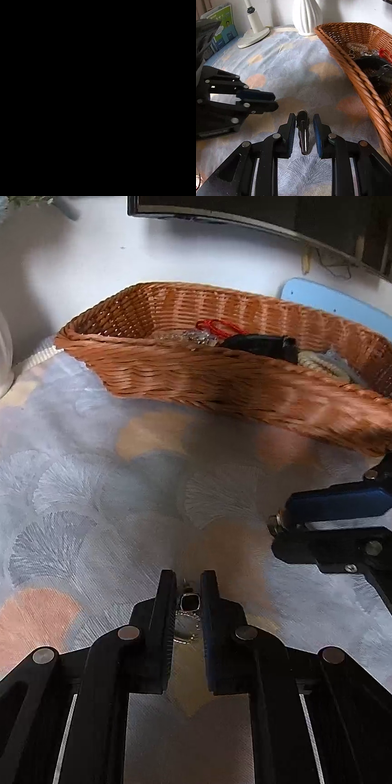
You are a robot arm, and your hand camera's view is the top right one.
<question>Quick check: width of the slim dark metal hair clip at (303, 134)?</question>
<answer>0.013m</answer>
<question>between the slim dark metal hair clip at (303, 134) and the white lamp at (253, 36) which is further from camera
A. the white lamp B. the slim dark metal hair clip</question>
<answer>A</answer>
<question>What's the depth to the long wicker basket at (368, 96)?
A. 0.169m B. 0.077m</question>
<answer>B</answer>
